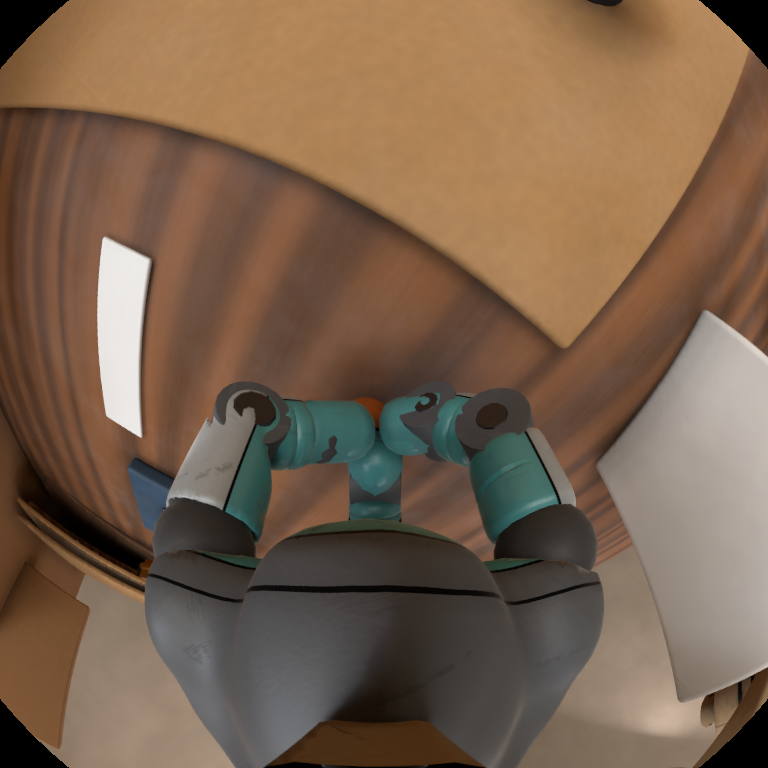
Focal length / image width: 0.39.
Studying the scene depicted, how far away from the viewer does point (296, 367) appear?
0.415 feet

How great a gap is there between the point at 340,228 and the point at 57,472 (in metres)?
0.49

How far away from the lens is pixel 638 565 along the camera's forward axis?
1.13 meters

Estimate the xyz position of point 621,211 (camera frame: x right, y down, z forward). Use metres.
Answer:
(0.088, -0.064, 0.073)

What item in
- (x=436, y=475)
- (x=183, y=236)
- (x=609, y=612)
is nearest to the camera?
(x=183, y=236)

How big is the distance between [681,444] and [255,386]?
0.20m

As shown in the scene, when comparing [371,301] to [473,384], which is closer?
[371,301]

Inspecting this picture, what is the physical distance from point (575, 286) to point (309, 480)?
17.4 cm

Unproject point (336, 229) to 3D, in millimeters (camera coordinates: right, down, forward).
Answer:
(-16, -53, 93)

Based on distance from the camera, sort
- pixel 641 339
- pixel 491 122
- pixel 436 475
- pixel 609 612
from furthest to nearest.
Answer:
pixel 609 612 → pixel 436 475 → pixel 641 339 → pixel 491 122

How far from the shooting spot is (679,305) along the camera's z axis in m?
0.10

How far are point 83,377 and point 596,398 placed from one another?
32.1cm

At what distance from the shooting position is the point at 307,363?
125 mm

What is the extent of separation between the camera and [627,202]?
0.07 meters

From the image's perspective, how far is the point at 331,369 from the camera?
0.13 meters

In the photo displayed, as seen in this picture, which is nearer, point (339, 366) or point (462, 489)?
point (339, 366)

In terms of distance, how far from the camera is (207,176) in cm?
7.7

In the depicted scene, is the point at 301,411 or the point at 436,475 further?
the point at 436,475

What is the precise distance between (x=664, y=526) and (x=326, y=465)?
20.0 centimetres

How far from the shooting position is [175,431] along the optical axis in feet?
0.50

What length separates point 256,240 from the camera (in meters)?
0.09

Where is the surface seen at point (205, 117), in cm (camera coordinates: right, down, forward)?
(-5.8, -8.7, 5.7)

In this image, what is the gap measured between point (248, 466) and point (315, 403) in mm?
36
